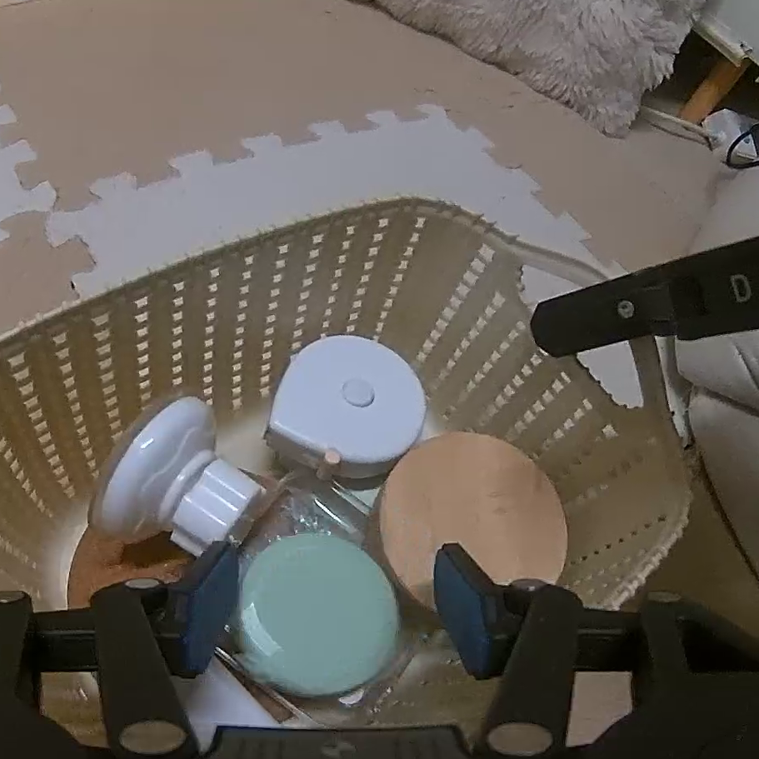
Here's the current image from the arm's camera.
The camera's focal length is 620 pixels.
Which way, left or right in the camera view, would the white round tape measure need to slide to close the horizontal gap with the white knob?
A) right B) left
B) left

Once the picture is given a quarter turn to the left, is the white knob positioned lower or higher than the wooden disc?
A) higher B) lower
B) lower

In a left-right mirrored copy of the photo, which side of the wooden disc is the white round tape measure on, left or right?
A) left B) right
B) right

